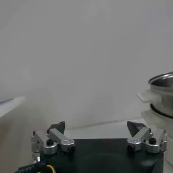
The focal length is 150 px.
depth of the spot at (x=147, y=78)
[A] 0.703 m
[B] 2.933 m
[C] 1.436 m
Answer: [A]
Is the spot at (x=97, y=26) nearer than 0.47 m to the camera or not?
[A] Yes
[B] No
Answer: [B]
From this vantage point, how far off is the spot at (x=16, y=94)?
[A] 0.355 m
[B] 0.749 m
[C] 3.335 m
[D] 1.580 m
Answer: [B]
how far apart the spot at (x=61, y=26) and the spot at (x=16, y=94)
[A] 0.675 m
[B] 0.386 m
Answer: [B]
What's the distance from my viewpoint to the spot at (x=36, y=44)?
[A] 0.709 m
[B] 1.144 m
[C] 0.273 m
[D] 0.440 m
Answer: [A]
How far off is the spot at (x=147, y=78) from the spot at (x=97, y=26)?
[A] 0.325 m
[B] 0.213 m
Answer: [A]
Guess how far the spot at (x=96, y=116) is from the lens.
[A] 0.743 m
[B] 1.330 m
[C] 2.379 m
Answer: [A]
